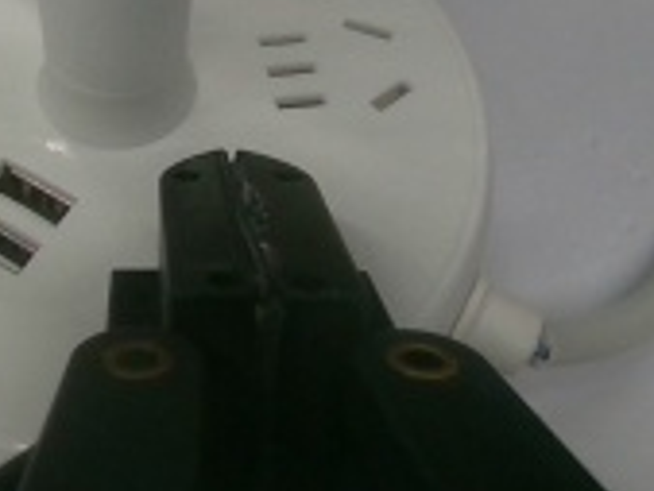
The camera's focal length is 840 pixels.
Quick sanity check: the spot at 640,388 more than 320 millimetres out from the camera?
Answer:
no
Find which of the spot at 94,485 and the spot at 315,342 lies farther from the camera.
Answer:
The spot at 315,342 is deeper.
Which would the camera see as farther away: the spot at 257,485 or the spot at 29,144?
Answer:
That's the spot at 29,144.
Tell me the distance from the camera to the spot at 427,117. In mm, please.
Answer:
It's 135 millimetres away.
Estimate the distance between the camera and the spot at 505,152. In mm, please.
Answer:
Estimated at 173 millimetres.
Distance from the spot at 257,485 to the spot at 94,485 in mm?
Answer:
I'd say 26 millimetres.
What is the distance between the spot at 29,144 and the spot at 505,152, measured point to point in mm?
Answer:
Roughly 95 millimetres in a straight line.
